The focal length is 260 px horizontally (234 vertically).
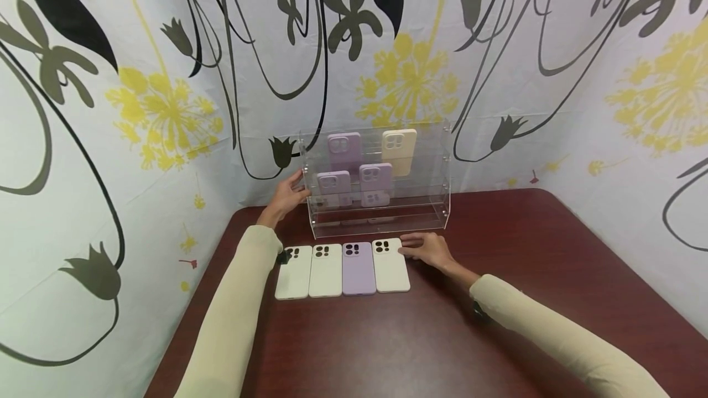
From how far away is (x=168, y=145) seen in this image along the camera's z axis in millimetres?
596

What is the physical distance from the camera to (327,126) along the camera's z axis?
2.205 feet

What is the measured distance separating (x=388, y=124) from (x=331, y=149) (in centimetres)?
17.6

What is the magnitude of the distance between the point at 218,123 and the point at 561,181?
3.201 ft

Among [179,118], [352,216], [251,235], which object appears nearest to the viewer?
[251,235]

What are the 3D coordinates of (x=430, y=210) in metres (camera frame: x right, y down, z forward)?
(0.243, 0.039, 0.781)

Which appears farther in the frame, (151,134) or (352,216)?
(352,216)

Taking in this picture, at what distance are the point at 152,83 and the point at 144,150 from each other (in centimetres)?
14.7

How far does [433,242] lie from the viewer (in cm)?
58.6

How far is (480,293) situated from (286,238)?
0.49m

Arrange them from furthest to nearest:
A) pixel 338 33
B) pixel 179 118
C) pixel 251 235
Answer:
pixel 179 118, pixel 338 33, pixel 251 235

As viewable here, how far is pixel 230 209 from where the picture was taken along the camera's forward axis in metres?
0.82

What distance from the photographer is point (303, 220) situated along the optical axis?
772 millimetres

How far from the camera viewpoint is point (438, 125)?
2.157 feet

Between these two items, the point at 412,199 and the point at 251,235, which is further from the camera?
the point at 412,199

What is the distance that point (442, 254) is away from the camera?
561mm

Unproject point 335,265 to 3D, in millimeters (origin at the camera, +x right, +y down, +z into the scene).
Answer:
(-31, 182, 646)

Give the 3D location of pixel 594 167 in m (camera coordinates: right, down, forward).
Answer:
(0.620, -0.085, 0.666)

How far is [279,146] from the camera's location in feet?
2.27

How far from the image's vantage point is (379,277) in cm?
61.0

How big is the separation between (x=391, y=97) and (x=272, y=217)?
0.41 metres

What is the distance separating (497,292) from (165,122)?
2.466 feet

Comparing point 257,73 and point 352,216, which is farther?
point 352,216
